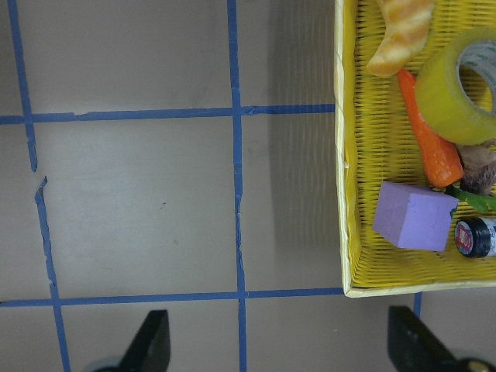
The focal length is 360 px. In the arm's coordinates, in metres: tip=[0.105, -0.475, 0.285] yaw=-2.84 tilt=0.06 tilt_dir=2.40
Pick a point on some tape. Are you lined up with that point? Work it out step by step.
Tape: pixel (450, 112)
Where the gripper would land: (254, 198)
Error right in the image ≈ 0.190 m
Error up in the image ≈ 0.096 m
Image right, in the arm's axes = (cos(yaw), sin(yaw)) = (cos(-2.84), sin(-2.84)) = (-0.955, -0.297)
Image up, in the arm's axes = (-sin(yaw), cos(yaw)) = (0.297, -0.955)
Move = error right * image right + error up * image up = 0.190 * (-0.955, -0.297) + 0.096 * (0.297, -0.955) = (-0.153, -0.148) m
Target = tip + move = (0.105, -0.475) + (-0.153, -0.148) = (-0.048, -0.623) m
Length of the move = sqrt((-0.153)^2 + (-0.148)^2) = 0.213 m
Lined up (within 0.02 m)? 0.213 >= 0.02, so no
